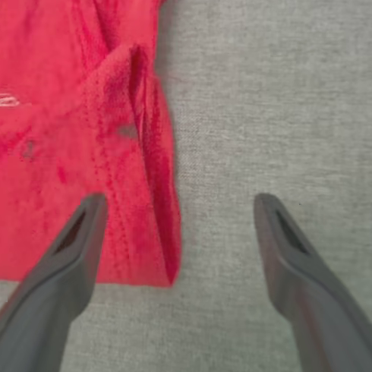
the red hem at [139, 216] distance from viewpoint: 14.0 centimetres
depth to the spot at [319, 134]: 14.1 centimetres
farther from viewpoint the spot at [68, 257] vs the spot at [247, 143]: The spot at [247, 143]
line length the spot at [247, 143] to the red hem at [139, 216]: 5.0 centimetres
